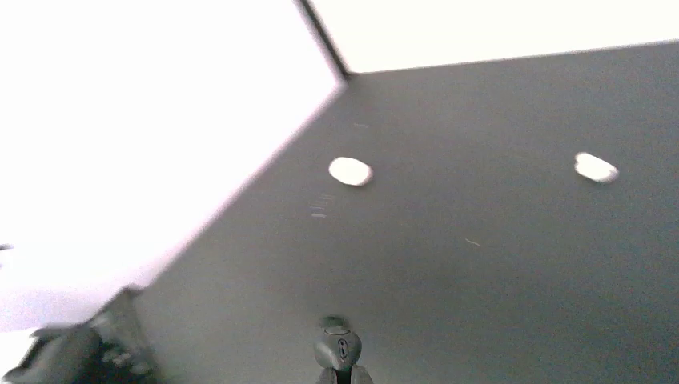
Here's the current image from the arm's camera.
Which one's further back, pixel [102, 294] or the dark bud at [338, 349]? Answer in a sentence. Pixel [102, 294] is more distant.
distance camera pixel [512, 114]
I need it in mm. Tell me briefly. Close to 466 millimeters.
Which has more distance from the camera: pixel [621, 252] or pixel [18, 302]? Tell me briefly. Pixel [18, 302], I'd say.
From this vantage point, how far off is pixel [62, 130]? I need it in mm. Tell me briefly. 596 millimeters or so.
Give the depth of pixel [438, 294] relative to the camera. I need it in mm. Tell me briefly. Approximately 345 millimeters.
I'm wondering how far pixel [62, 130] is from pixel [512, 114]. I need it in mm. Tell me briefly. Just about 724 millimeters.
